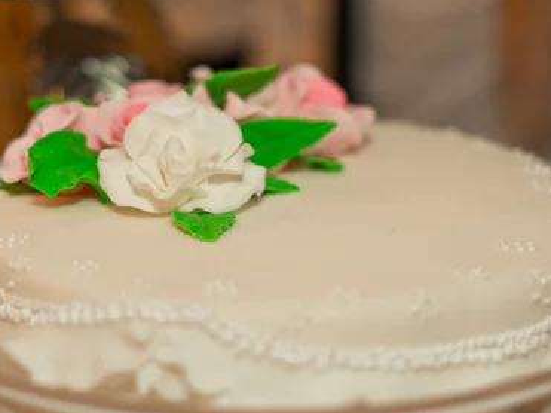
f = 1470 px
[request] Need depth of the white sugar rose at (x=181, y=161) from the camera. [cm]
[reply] 55.8
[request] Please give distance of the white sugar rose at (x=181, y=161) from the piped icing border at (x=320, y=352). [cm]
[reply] 9.9
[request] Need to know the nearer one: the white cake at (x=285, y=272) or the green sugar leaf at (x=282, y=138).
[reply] white cake
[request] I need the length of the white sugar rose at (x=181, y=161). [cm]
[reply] 6.5
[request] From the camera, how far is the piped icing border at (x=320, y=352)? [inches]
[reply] 19.9
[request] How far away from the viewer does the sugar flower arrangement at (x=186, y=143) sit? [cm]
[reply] 56.0
